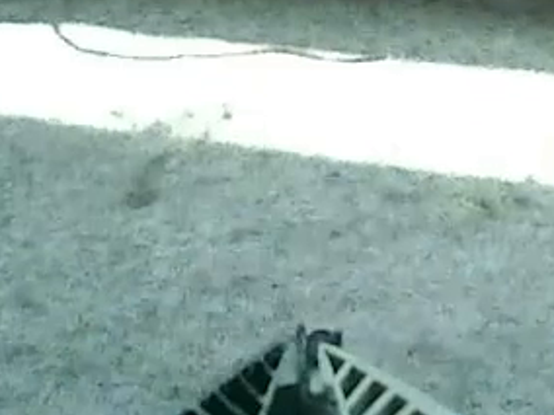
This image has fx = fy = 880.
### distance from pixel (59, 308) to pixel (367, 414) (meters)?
Approx. 0.179 m

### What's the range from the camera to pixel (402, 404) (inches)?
Approx. 4.4 in

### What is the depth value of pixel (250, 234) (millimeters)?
Approx. 294 mm

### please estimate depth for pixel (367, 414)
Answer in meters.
Approx. 0.112 m

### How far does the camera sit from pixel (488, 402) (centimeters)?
Approx. 25.1 cm

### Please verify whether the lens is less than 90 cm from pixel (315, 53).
Yes

